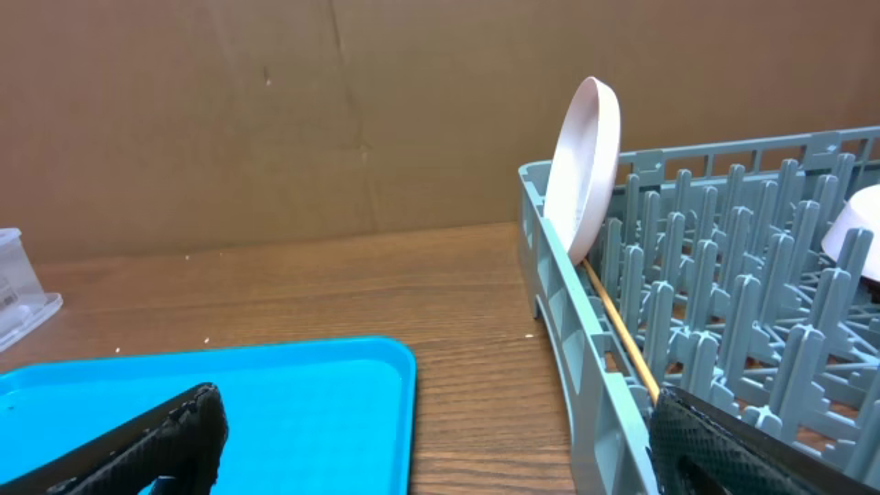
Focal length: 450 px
**Looking at the image, how far left or right of the fingertips is the dish rack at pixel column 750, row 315? Round it. Tell me briefly.**
Looks like 20 cm to the right.

**Determine if the end effector, advanced 40 cm along its pointing direction, would still be short of the dish rack.**
no

